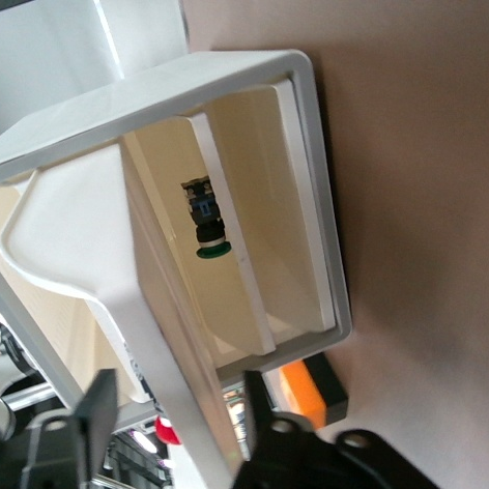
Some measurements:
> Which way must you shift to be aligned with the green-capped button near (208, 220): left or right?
right
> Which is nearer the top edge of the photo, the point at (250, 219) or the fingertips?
the point at (250, 219)
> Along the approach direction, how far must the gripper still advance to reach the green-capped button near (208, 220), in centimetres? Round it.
about 24 cm
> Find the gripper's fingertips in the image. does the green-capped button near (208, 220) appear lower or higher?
higher
